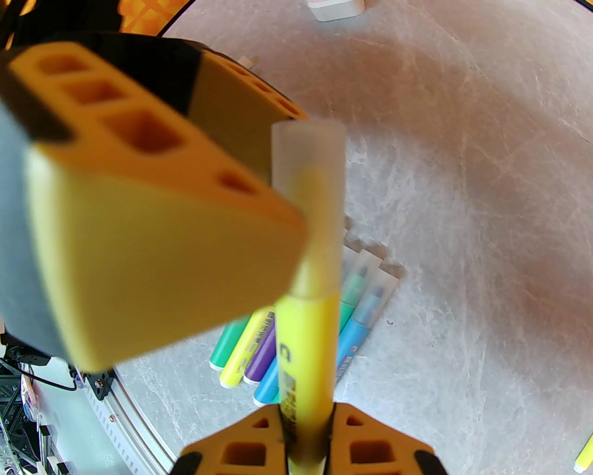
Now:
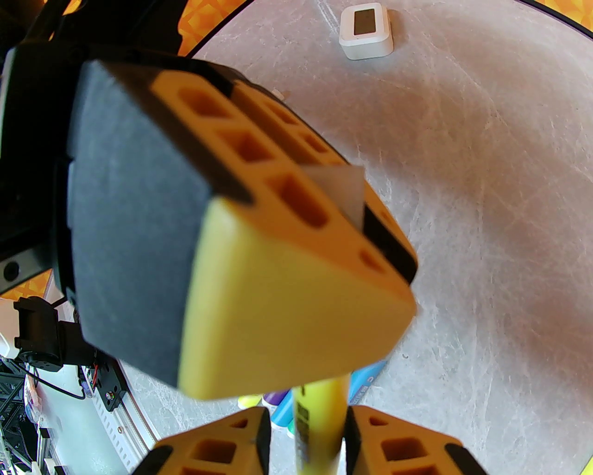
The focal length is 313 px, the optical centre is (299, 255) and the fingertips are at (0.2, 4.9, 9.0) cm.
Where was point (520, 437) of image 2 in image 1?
[519, 407]
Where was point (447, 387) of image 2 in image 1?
[437, 355]
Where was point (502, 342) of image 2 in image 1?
[494, 305]
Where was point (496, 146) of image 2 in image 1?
[477, 99]
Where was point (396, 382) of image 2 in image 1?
[382, 351]
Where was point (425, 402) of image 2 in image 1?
[414, 371]
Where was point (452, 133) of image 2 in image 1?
[429, 87]
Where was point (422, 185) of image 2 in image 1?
[399, 141]
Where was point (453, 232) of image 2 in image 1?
[434, 187]
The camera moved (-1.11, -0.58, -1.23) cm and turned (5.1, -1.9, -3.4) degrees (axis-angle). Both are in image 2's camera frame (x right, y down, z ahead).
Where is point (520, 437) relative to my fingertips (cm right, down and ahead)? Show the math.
Match in image 1: (519, 407)
Lens distortion: too large to triangulate
Depth ≈ 14.0 cm
Right of the camera ≈ 15.3 cm
Down from the camera ≈ 12.6 cm
Offset = (right, down, depth) - fingertips = (15.3, 12.6, 14.0) - (0.2, 4.9, 9.0) = (15.1, 7.7, 5.0) cm
Between the fingers? no
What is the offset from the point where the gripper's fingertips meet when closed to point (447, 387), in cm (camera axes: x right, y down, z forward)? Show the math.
Match in image 1: (437, 355)
Lens distortion: too large to triangulate
Depth ≈ 17.7 cm
Right of the camera ≈ 9.9 cm
Down from the camera ≈ 8.9 cm
Offset = (right, down, depth) - fingertips = (9.9, 8.9, 17.7) - (0.2, 4.9, 9.0) = (9.7, 4.0, 8.7) cm
Between the fingers? no
